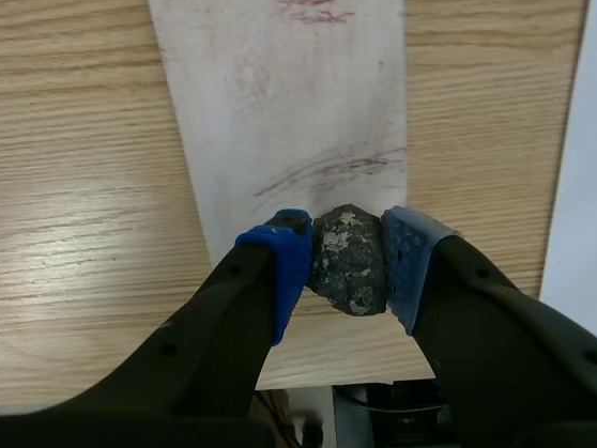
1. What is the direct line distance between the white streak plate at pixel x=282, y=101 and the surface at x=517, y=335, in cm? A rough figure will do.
Approximately 7 cm.
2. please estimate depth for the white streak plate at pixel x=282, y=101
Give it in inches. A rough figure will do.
Close to 4 in.
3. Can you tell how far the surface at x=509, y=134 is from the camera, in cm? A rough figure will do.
That's 12 cm.
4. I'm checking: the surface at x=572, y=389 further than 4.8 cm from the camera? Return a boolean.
True
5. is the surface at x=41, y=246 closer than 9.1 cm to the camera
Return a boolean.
False
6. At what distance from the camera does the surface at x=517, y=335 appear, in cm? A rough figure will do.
The camera is 8 cm from the surface at x=517, y=335.
